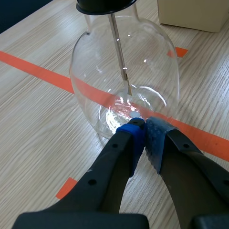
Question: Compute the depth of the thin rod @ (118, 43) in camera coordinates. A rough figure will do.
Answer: around 12 cm

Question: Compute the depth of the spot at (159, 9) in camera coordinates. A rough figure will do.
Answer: around 28 cm

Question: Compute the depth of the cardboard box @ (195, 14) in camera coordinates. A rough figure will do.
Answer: around 25 cm

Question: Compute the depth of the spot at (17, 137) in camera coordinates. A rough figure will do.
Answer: around 23 cm

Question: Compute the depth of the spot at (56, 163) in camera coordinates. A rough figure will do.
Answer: around 19 cm

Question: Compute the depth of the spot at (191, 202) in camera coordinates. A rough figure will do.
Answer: around 8 cm

